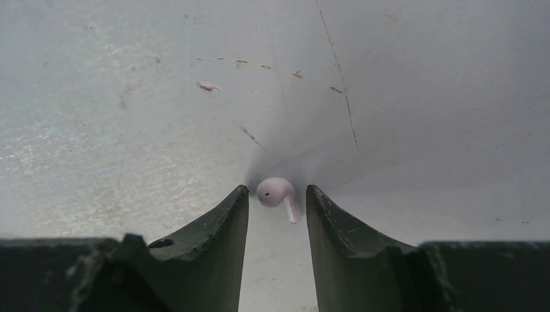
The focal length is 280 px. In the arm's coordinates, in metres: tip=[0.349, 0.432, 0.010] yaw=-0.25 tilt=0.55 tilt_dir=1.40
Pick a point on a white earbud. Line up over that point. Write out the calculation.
White earbud: pixel (275, 190)
Going straight down, the gripper lands at: (275, 189)
Gap right in the image ~ 0.000 m
Gap up in the image ~ 0.002 m
Image right, in the arm's axes = (cos(yaw), sin(yaw)) = (cos(-0.25), sin(-0.25)) = (0.969, -0.247)
Image up, in the arm's axes = (-sin(yaw), cos(yaw)) = (0.247, 0.969)
Move = gap right * image right + gap up * image up = 0.000 * (0.969, -0.247) + 0.002 * (0.247, 0.969) = (0.000, 0.002) m
New position = tip + move = (0.349, 0.432) + (0.000, 0.002) = (0.349, 0.434) m
Length of the move = sqrt(0.000**2 + 0.002**2) = 0.002 m
Lined up already (within 0.02 m)? 0.002 < 0.02, so yes
